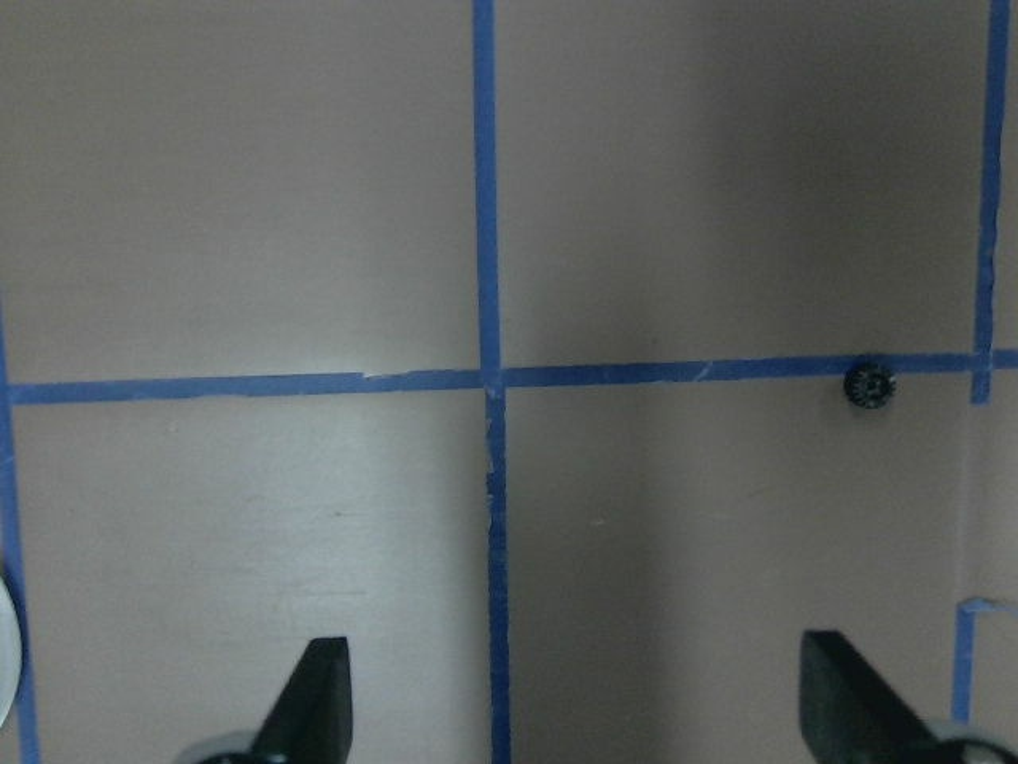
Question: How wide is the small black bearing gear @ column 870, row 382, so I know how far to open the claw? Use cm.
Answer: 2.4 centimeters.

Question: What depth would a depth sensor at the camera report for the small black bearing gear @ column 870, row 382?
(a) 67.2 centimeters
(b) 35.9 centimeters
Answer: (b)

